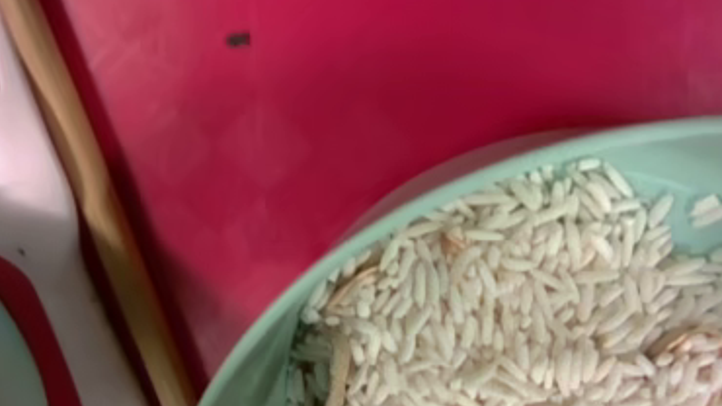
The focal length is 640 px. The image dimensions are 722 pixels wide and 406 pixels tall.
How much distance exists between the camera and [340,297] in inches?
4.15

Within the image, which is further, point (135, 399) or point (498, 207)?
point (135, 399)

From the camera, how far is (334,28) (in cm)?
10.4

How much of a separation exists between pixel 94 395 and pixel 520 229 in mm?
89

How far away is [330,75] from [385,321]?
42mm

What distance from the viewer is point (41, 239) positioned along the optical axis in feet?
0.364

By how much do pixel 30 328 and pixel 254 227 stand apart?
0.175ft

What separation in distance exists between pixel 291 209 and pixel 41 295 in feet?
0.172

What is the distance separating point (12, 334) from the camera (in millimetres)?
116

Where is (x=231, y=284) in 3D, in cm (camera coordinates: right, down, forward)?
(-2.5, 1.6, 11.9)

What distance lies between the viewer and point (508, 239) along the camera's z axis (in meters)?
0.104

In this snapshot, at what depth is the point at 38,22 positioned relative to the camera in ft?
0.332

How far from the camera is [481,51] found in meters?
0.105

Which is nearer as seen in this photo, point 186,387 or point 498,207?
point 498,207

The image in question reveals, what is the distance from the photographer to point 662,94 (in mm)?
107

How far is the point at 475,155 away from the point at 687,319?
0.141ft

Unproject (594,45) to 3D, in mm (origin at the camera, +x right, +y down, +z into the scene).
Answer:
(35, -24, 105)

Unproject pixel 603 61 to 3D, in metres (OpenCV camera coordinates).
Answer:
(0.037, -0.022, 0.106)

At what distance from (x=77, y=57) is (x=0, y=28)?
1.4cm

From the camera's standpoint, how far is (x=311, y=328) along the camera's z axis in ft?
0.352
